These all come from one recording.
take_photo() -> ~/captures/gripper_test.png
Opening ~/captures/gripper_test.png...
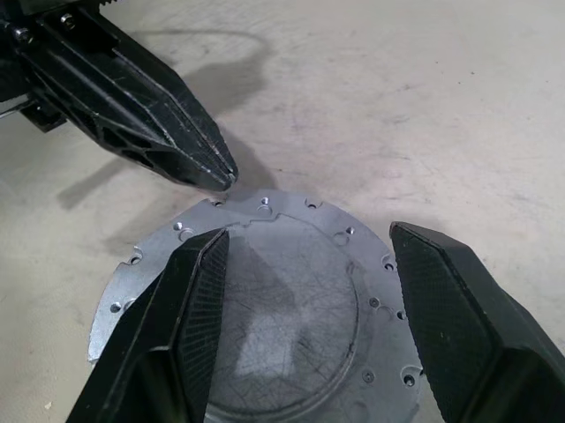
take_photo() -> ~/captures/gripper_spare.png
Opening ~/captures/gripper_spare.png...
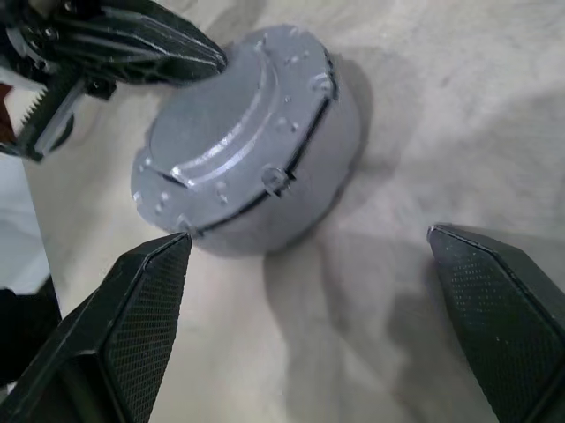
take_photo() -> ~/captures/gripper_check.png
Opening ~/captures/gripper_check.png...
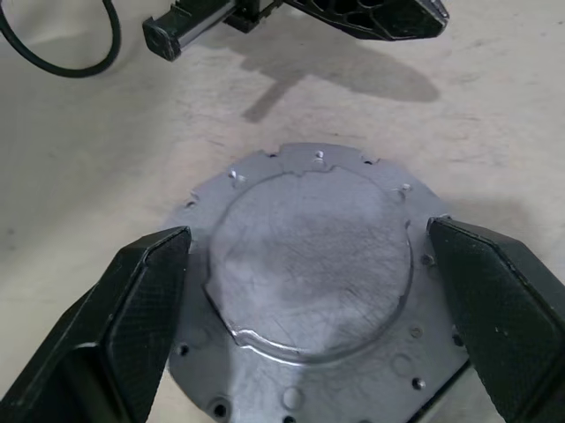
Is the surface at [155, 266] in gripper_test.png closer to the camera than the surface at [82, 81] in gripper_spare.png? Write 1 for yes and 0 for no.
1
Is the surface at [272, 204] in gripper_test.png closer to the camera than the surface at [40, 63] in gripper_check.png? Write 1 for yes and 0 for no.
1
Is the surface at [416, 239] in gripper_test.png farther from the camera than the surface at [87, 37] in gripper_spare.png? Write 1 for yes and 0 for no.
0
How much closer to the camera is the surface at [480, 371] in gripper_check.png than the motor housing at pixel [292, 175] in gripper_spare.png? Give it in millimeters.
25
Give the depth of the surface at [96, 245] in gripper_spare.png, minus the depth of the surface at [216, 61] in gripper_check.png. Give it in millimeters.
33
